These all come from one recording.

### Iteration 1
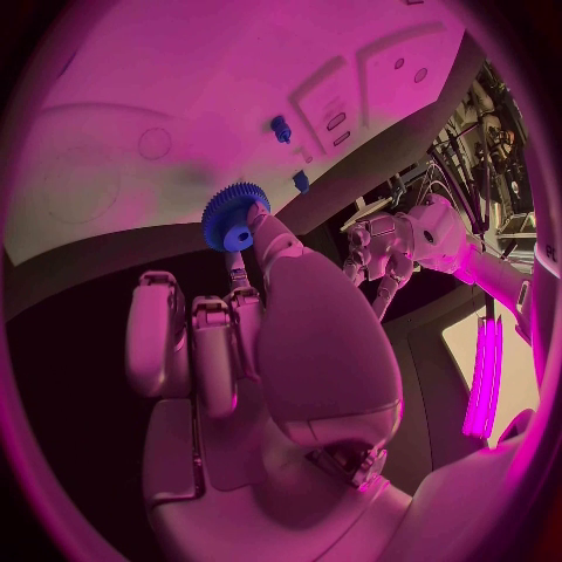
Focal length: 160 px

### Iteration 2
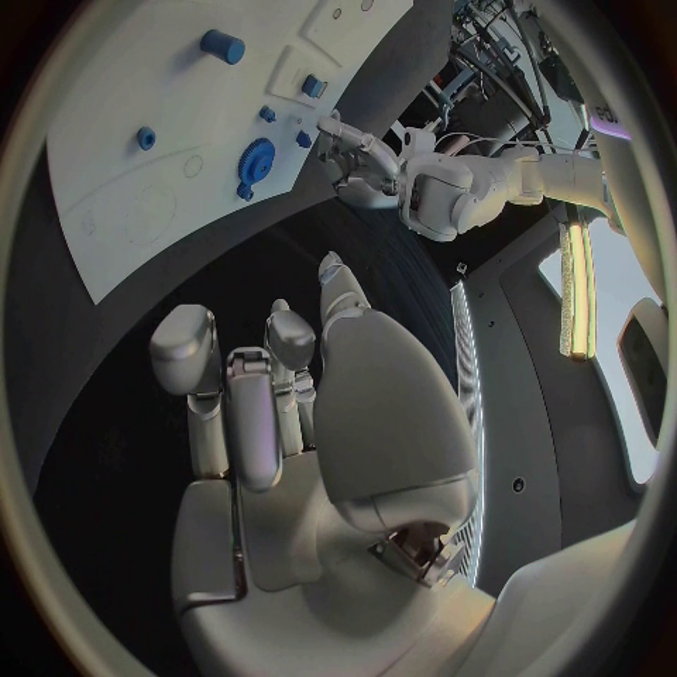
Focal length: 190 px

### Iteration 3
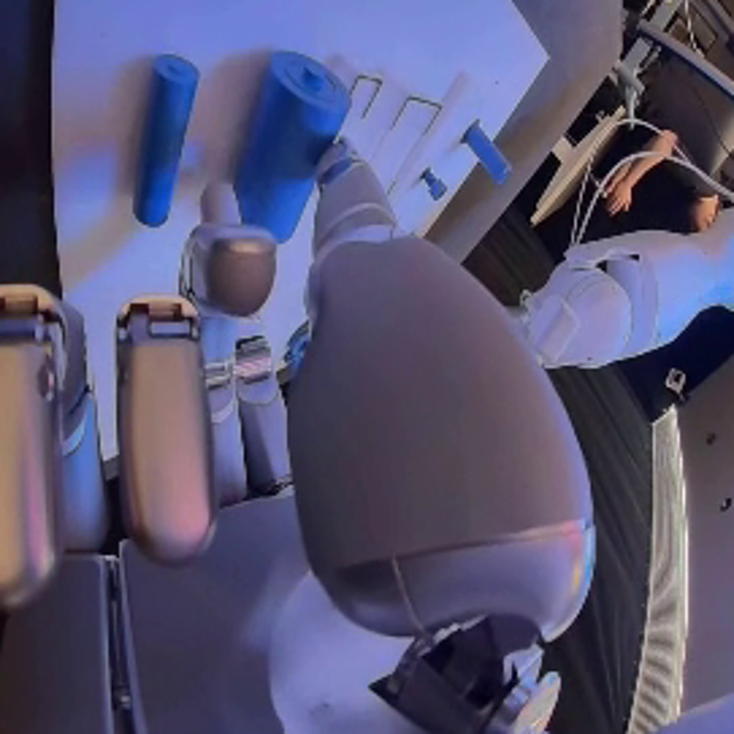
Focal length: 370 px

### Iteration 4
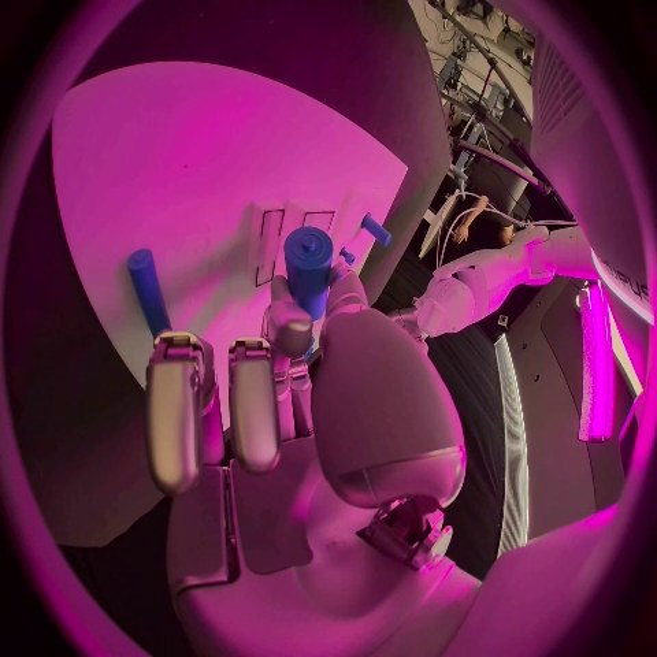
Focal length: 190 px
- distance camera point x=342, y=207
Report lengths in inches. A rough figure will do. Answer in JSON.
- {"answer_in": 7}
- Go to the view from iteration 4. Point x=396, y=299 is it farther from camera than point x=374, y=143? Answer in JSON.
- {"answer": true}
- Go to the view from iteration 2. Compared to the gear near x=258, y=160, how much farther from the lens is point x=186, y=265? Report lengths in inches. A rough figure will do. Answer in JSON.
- {"answer_in": 2}
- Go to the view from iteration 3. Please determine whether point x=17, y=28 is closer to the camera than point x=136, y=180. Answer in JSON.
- {"answer": true}
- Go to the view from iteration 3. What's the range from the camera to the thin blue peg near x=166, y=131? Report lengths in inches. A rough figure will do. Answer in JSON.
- {"answer_in": 3}
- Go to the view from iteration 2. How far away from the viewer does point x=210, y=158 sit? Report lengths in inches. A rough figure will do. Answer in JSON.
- {"answer_in": 6}
